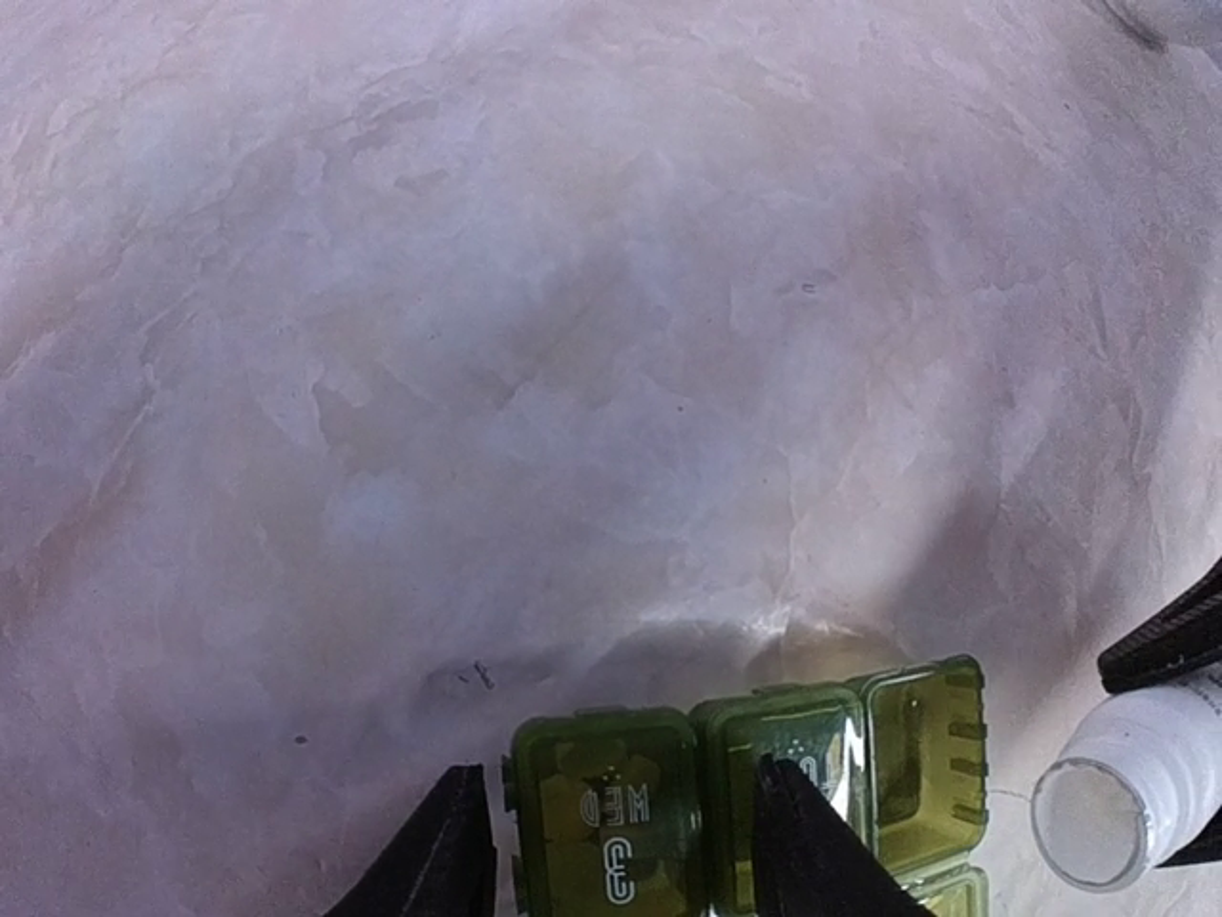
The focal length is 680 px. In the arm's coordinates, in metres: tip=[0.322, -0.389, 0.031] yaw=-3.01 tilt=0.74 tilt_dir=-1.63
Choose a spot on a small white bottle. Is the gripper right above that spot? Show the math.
Small white bottle: pixel (1131, 791)
Where the gripper would land: (621, 793)
Gap right in the picture ≈ 0.070 m
Gap up in the picture ≈ -0.006 m
Picture right, in the arm's axes = (cos(yaw), sin(yaw)) = (cos(-3.01), sin(-3.01)) = (-0.991, -0.131)
Picture up, in the arm's axes = (-sin(yaw), cos(yaw)) = (0.131, -0.991)
Move = gap right * picture right + gap up * picture up = 0.070 * (-0.991, -0.131) + (-0.006) * (0.131, -0.991) = (-0.070, -0.003) m
New position = tip + move = (0.322, -0.389) + (-0.070, -0.003) = (0.252, -0.392) m
Length of the move = sqrt((-0.070)^2 + (-0.003)^2) = 0.070 m
Lined up (within 0.02 m)? 0.070 >= 0.02, so no
